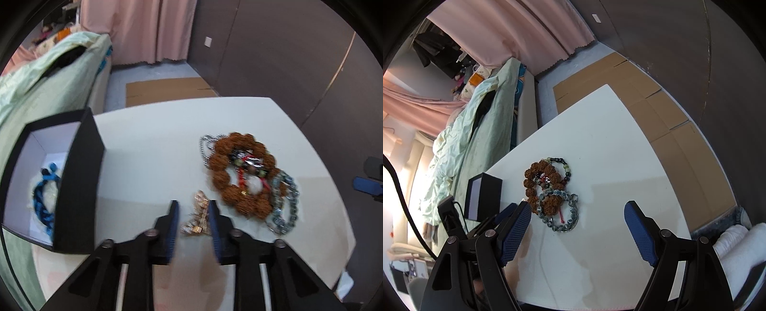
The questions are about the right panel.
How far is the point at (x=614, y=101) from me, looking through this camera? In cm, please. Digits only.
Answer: 23.1
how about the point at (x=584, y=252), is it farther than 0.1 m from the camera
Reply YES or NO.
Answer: YES
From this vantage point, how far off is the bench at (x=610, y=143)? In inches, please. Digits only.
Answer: 8.3
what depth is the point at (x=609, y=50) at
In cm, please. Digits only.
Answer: 102.5
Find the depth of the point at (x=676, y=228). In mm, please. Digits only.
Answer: 125
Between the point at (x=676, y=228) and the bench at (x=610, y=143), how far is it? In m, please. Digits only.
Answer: 0.146
